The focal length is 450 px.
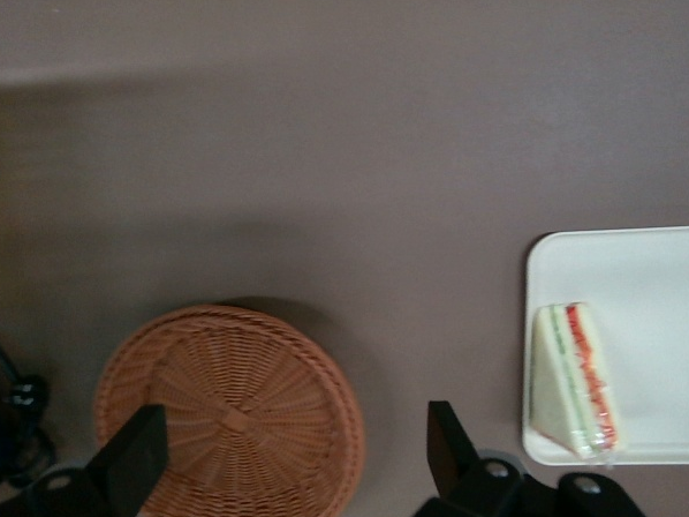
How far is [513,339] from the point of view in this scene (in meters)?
0.481

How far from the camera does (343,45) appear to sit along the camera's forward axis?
436mm

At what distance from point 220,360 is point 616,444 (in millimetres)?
399

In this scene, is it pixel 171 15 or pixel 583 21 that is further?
pixel 171 15

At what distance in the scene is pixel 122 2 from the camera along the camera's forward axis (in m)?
0.448

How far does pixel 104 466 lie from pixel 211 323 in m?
0.389

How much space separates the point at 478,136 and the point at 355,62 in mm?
142

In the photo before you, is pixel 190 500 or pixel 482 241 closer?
pixel 482 241

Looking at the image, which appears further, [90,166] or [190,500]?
[190,500]

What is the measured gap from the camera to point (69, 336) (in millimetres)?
530

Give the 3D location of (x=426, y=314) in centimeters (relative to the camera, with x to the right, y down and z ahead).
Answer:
(9.0, 6.1, 48.4)

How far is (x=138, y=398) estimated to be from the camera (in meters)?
0.512

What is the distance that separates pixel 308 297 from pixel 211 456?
22.8cm

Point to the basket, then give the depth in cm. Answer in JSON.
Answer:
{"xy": [231, 407], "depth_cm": 50.9}

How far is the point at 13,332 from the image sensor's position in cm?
53.5

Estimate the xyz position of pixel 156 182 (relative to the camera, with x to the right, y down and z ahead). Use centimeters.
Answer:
(-20.2, -8.1, 48.2)

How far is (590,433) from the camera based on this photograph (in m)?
0.391

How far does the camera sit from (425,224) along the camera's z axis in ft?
1.521
